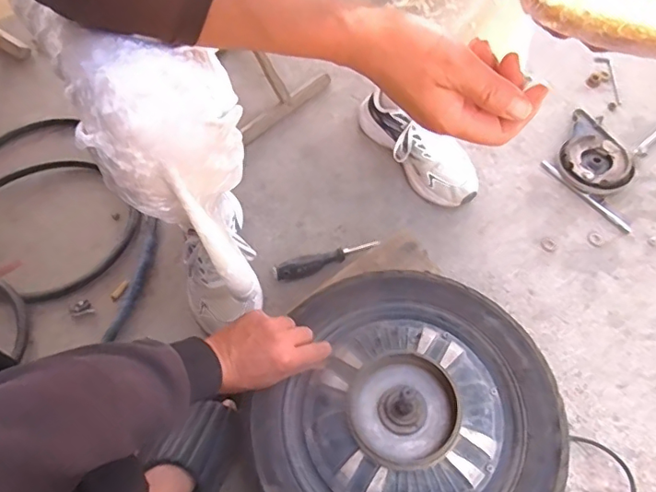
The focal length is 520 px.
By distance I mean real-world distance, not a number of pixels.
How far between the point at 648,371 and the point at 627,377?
0.03 m

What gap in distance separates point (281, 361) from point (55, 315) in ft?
1.43

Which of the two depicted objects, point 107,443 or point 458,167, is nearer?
point 107,443

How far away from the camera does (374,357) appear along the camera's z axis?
579 mm

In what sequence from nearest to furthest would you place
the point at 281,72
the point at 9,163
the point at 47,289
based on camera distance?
the point at 47,289 < the point at 9,163 < the point at 281,72

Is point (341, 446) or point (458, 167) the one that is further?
point (458, 167)

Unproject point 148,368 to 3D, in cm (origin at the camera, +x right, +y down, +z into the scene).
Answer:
(-15.3, 10.4, 44.2)

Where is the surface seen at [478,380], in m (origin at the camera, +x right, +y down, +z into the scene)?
(0.168, 0.150, 0.580)

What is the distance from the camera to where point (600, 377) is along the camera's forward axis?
0.74 metres

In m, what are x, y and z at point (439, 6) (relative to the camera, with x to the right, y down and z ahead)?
(0.127, -0.274, 0.594)

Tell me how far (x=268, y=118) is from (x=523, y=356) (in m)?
0.60

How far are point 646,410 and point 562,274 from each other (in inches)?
8.54

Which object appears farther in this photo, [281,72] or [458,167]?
[281,72]

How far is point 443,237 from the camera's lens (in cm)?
82.9

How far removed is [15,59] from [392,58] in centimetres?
98.5

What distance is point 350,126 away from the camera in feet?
3.09

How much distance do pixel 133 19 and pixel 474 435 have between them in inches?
19.70

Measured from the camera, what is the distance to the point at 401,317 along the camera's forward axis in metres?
0.63

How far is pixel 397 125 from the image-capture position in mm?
837

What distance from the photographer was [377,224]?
33.59 inches

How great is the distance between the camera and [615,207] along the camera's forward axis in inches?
33.76

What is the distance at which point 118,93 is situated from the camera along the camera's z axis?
14.14 inches

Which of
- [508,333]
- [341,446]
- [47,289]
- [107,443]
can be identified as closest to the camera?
[107,443]
